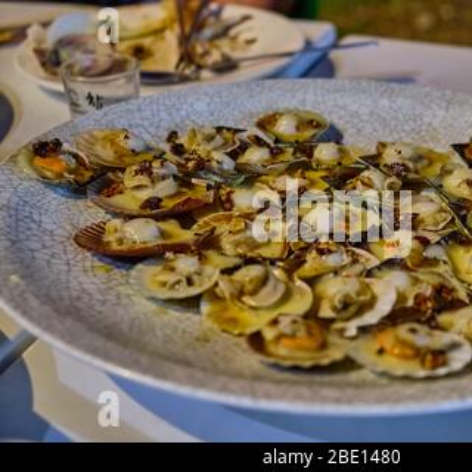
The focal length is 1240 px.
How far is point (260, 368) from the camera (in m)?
0.640
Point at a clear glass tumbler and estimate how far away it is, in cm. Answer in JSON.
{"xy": [99, 81], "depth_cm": 91.7}
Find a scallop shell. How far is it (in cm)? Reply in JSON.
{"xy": [143, 250], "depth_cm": 72.4}
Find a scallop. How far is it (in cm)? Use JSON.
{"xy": [137, 238], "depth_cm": 73.3}
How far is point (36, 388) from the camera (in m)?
0.674
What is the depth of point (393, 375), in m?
0.631
